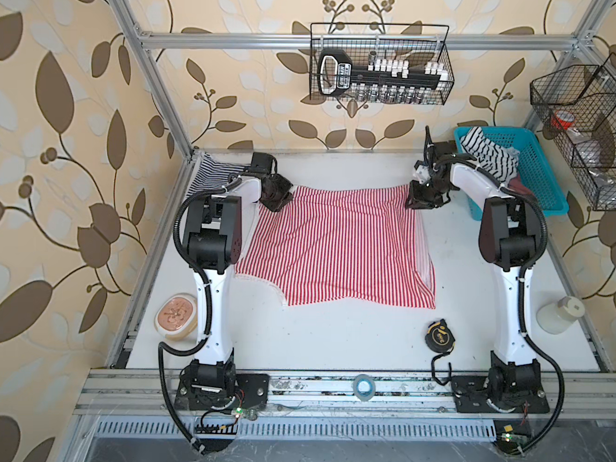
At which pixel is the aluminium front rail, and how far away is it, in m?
(580, 393), 0.767 m
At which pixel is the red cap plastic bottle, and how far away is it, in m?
(583, 140), 0.707 m
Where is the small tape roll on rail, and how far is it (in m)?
(363, 382), 0.768 m
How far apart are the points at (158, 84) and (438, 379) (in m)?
1.096
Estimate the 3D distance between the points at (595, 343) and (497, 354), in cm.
39.8
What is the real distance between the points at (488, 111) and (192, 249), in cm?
99.9
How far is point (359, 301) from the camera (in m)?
0.887
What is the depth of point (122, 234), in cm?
89.7
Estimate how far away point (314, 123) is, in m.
1.175
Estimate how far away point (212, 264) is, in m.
0.639
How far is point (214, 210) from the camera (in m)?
0.659
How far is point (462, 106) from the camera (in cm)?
112.1
